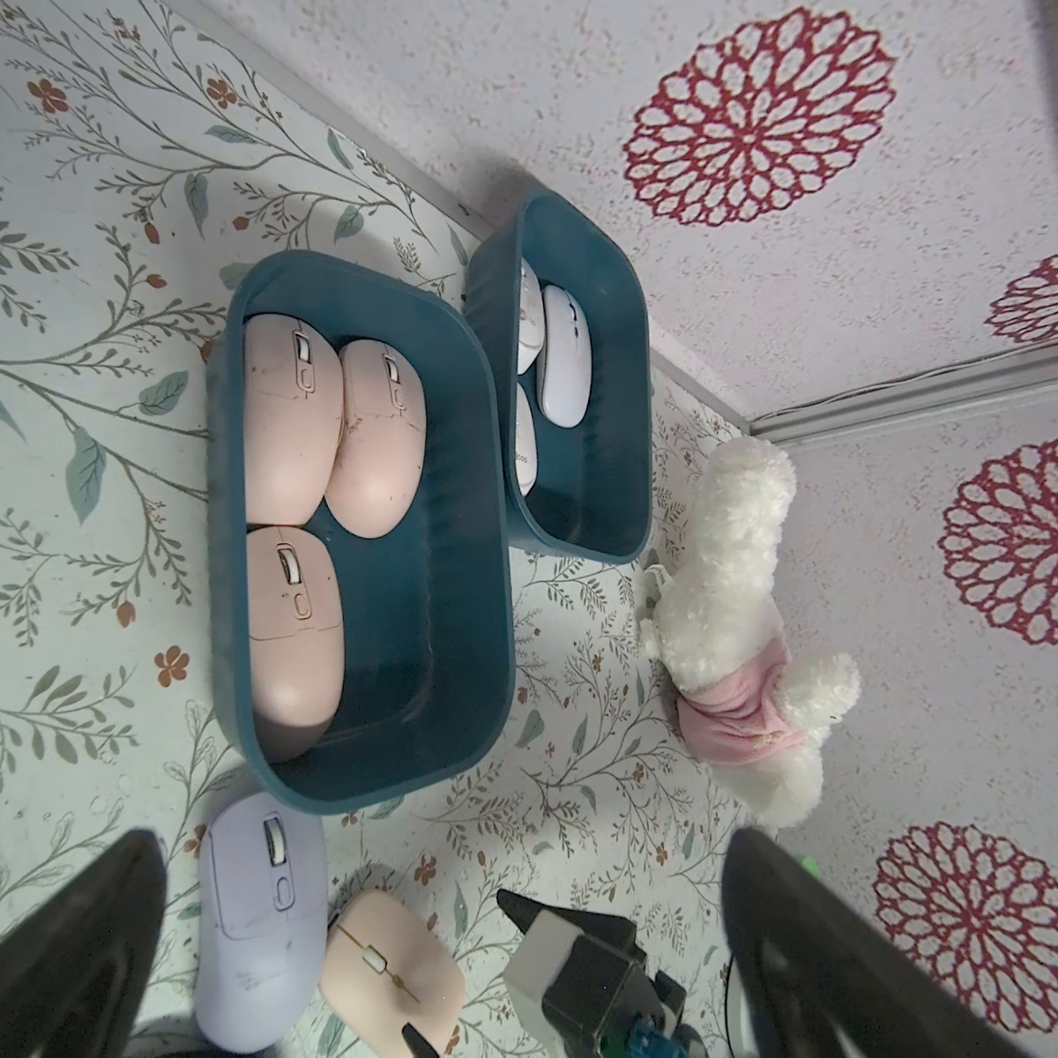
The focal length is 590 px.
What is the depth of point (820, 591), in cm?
76.5
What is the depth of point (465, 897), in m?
0.379
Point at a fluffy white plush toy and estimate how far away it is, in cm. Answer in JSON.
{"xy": [760, 707], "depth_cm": 48.0}
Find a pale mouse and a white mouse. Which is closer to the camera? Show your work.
Pale mouse: pixel (378, 465), depth ≈ 34.5 cm
White mouse: pixel (566, 358), depth ≈ 48.9 cm
Depths: 34.5 < 48.9
Answer: pale mouse
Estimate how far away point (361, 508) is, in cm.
34.8
